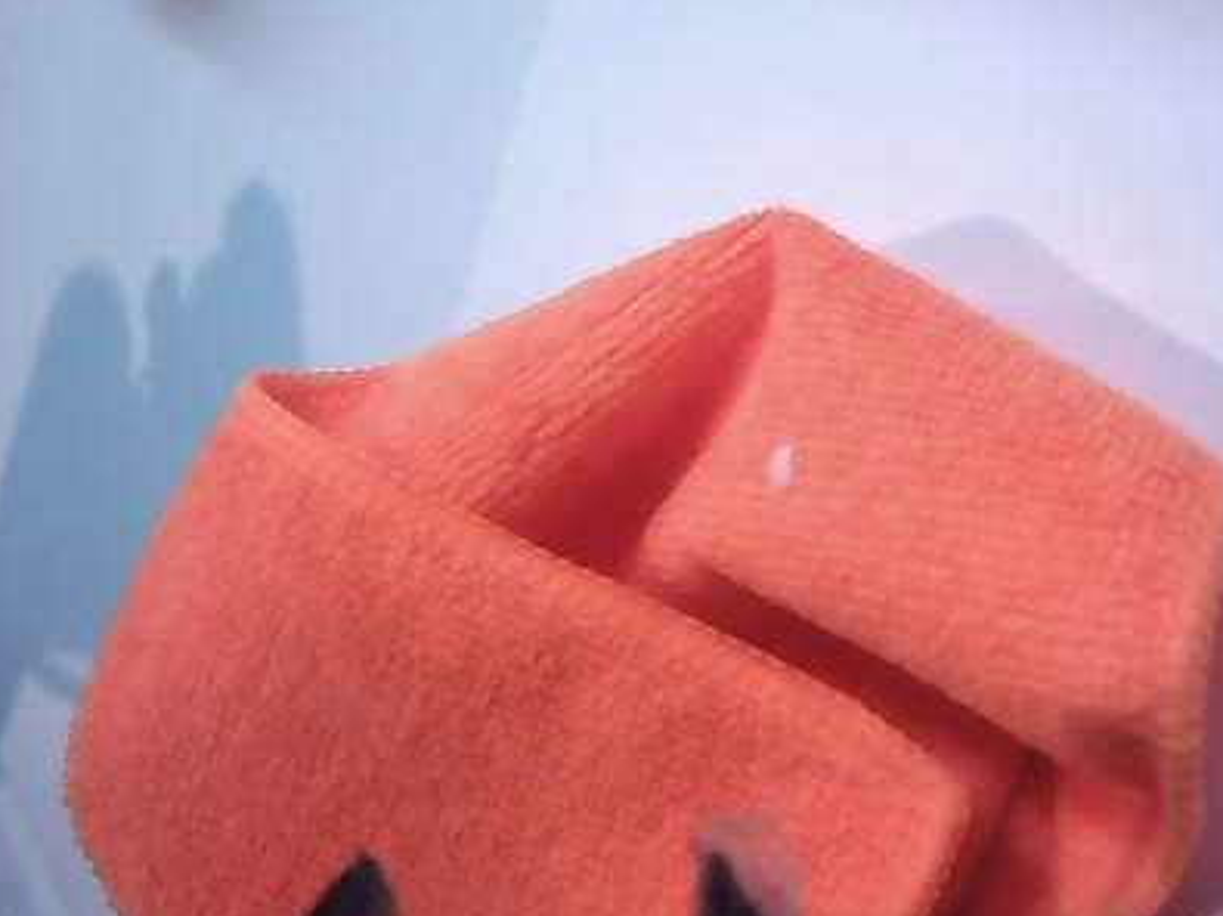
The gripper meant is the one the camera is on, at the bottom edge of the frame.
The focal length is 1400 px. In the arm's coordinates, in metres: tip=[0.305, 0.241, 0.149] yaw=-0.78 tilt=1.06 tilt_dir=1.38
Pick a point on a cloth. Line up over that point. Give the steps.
Cloth: pixel (741, 530)
Where the gripper would land: (1145, 831)
Offset right in the picture ~ -0.039 m
Offset up in the picture ~ 0.032 m
Picture right, in the arm's axes = (cos(yaw), sin(yaw)) = (cos(-0.78), sin(-0.78)) = (0.711, -0.703)
Picture up, in the arm's axes = (-sin(yaw), cos(yaw)) = (0.703, 0.711)
Move = offset right * picture right + offset up * picture up = -0.039 * (0.711, -0.703) + 0.032 * (0.703, 0.711) = (-0.005, 0.050) m
Goal = tip + move = (0.305, 0.241) + (-0.005, 0.050) = (0.300, 0.291) m
Distance to move = sqrt((-0.005)**2 + 0.050**2) = 0.050 m
Already lined up (within 0.02 m)? 0.050 >= 0.02, so no
